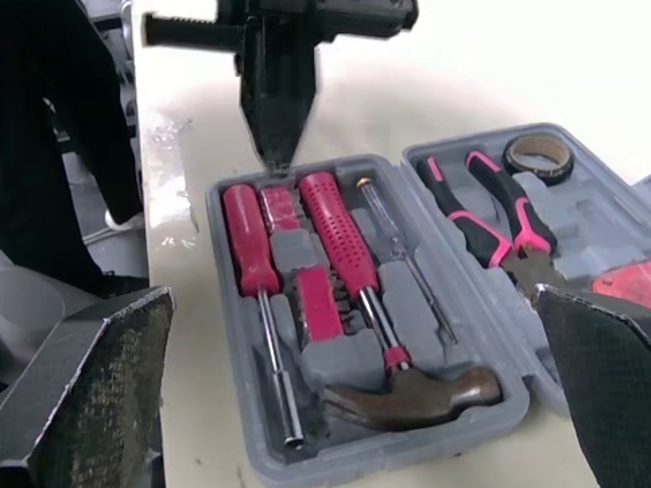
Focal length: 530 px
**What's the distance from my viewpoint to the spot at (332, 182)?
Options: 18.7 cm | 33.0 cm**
33.0 cm

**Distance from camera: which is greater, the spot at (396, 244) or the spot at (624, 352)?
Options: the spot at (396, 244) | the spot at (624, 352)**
the spot at (396, 244)

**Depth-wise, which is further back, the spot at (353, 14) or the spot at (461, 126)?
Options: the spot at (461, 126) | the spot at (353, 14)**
the spot at (461, 126)

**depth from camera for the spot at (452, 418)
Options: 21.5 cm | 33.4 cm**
21.5 cm

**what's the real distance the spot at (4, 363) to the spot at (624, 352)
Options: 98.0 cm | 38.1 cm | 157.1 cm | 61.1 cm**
38.1 cm

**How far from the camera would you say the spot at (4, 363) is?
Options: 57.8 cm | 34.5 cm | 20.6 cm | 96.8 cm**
34.5 cm

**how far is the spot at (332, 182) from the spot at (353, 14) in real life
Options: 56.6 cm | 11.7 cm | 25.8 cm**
11.7 cm

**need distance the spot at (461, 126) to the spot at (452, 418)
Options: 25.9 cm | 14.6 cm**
25.9 cm

